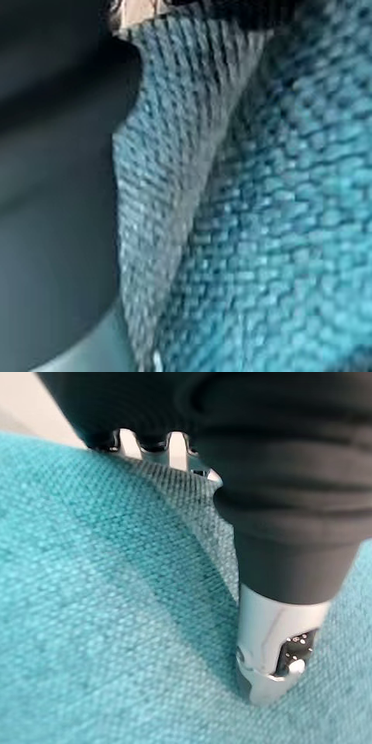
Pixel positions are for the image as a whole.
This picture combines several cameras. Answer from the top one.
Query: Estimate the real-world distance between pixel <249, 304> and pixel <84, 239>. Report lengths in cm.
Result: 2.5
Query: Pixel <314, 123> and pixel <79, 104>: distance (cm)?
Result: 3.1
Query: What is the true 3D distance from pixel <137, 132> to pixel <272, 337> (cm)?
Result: 4.1
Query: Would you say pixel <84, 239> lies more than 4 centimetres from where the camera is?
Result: yes
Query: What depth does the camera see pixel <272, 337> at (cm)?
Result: 7.4
